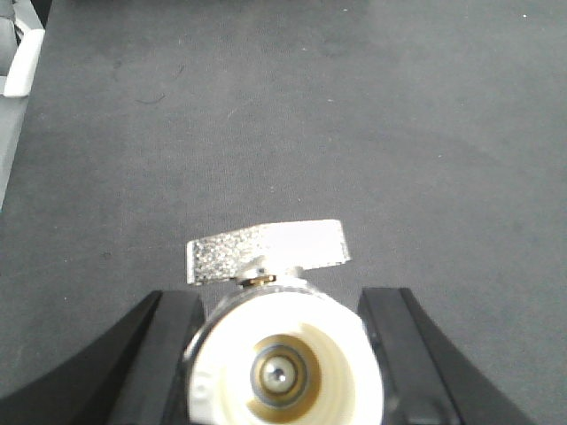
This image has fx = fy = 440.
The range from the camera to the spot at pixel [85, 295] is 48 cm.
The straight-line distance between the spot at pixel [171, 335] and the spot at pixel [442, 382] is 6 cm.
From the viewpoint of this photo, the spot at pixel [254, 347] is 10 cm away.
